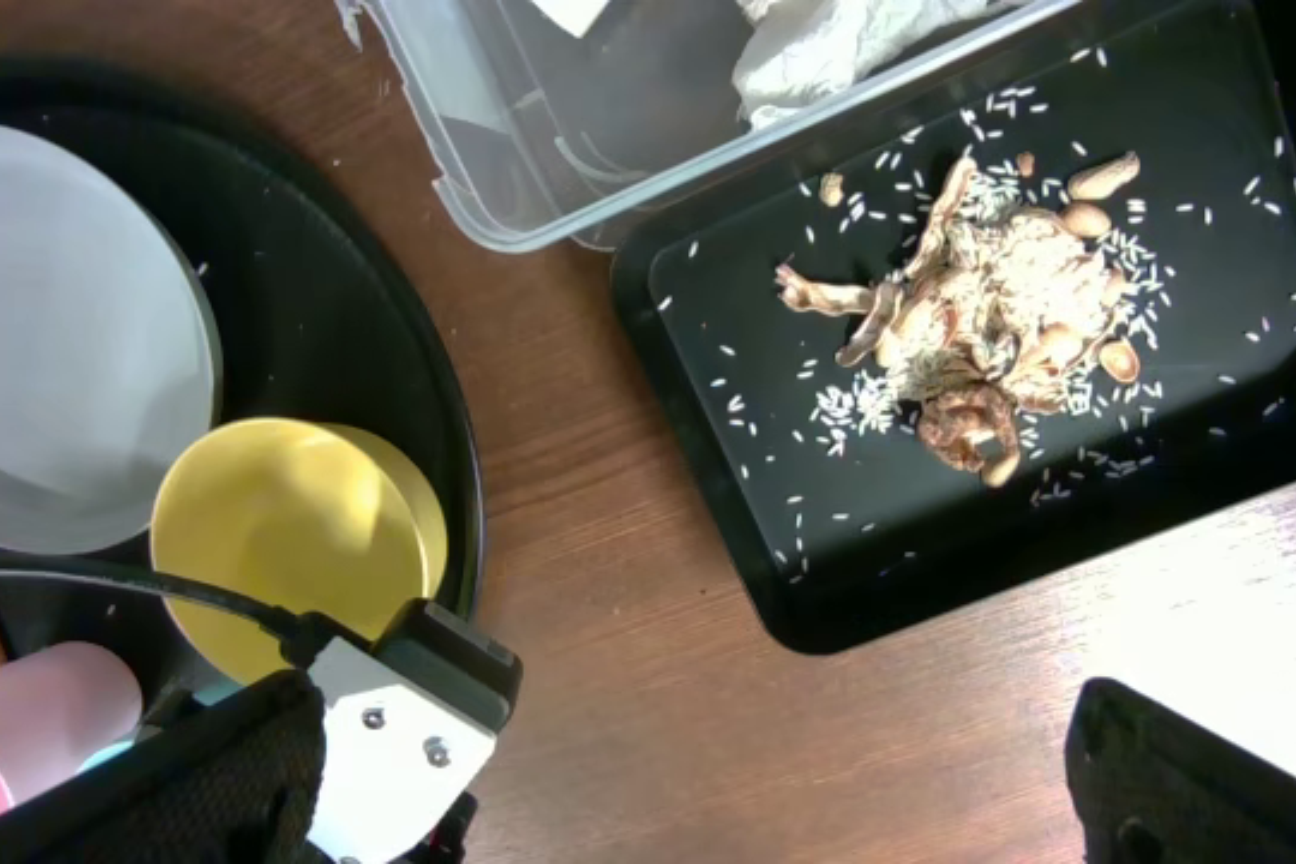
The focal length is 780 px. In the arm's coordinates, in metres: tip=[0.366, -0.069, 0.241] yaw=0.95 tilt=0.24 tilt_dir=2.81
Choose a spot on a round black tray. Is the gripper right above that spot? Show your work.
Round black tray: at (327, 334)
Going straight down, the gripper lands at: (735, 399)
Error right in the image: about -0.180 m
Error up in the image: about 0.026 m
Image right, in the arm's axes = (cos(yaw), sin(yaw)) = (cos(0.95), sin(0.95)) = (0.582, 0.813)
Image up, in the arm's axes = (-sin(yaw), cos(yaw)) = (-0.813, 0.582)
Move = error right * image right + error up * image up = -0.180 * (0.582, 0.813) + 0.026 * (-0.813, 0.582) = (-0.126, -0.131) m
Target = tip + move = (0.366, -0.069) + (-0.126, -0.131) = (0.240, -0.200) m
Distance to move = sqrt((-0.126)^2 + (-0.131)^2) = 0.182 m
Lined up (within 0.02 m)? 0.182 >= 0.02, so no
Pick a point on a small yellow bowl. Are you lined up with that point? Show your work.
Small yellow bowl: at (296, 505)
Going straight down, the gripper lands at: (735, 399)
Error right in the image: about -0.196 m
Error up in the image: about -0.049 m
Image right, in the arm's axes = (cos(yaw), sin(yaw)) = (cos(0.95), sin(0.95)) = (0.582, 0.813)
Image up, in the arm's axes = (-sin(yaw), cos(yaw)) = (-0.813, 0.582)
Move = error right * image right + error up * image up = -0.196 * (0.582, 0.813) + (-0.049) * (-0.813, 0.582) = (-0.074, -0.188) m
Target = tip + move = (0.366, -0.069) + (-0.074, -0.188) = (0.292, -0.257) m
Distance to move = sqrt((-0.074)^2 + (-0.188)^2) = 0.202 m
Lined up (within 0.02 m)? 0.202 >= 0.02, so no
